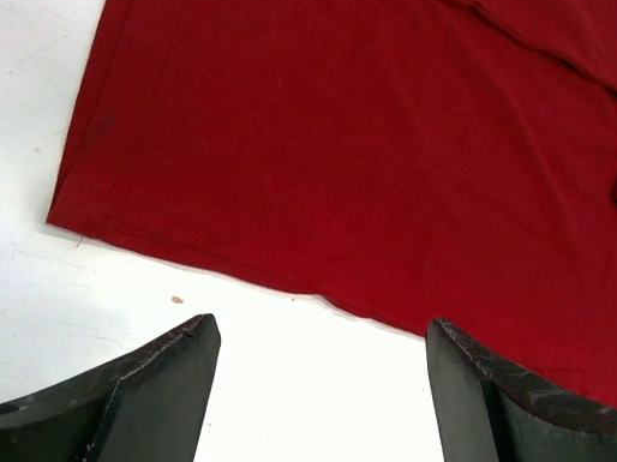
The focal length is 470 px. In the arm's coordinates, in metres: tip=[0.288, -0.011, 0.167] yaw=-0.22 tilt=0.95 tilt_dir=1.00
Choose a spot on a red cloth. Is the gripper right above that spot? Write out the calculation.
Red cloth: at (496, 159)
Where the gripper would land: (222, 297)
Offset right in the image ≈ 0.204 m
Offset up in the image ≈ 0.102 m
Image right, in the arm's axes = (cos(yaw), sin(yaw)) = (cos(-0.22), sin(-0.22)) = (0.976, -0.218)
Image up, in the arm's axes = (-sin(yaw), cos(yaw)) = (0.218, 0.976)
Move = offset right × image right + offset up × image up = 0.204 × (0.976, -0.218) + 0.102 × (0.218, 0.976) = (0.221, 0.055) m
Target = tip + move = (0.288, -0.011) + (0.221, 0.055) = (0.509, 0.044) m
Distance to move = √(0.221² + 0.055²) = 0.228 m
Lined up (within 0.02 m)? 0.228 ≥ 0.02, so no
